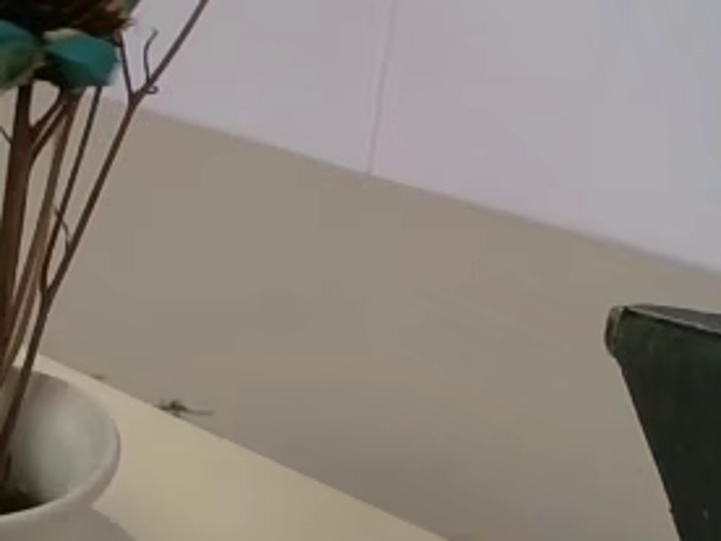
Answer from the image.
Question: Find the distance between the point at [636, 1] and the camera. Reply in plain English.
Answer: Maybe 64.0cm.

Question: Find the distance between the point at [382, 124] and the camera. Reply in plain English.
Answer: Maybe 72.6cm.

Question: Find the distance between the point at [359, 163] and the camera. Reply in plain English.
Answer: Maybe 74.1cm.

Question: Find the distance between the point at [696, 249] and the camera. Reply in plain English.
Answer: Maybe 65.7cm.

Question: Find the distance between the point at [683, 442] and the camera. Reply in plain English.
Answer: Maybe 9.7cm.

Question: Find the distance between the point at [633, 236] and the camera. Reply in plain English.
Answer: Maybe 67.2cm.

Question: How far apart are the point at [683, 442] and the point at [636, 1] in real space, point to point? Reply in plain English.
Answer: Estimated: 58.8cm.

